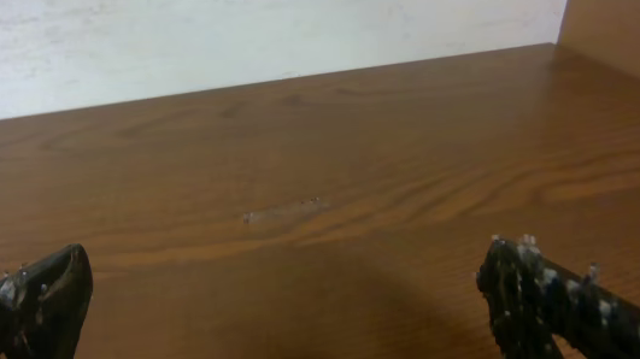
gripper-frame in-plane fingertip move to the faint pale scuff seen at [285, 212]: Right by 0.004 m, down by 0.140 m.
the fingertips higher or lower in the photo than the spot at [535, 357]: Higher.
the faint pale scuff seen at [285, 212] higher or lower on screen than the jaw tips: Higher.
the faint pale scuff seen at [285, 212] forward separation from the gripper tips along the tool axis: 0.231 m.
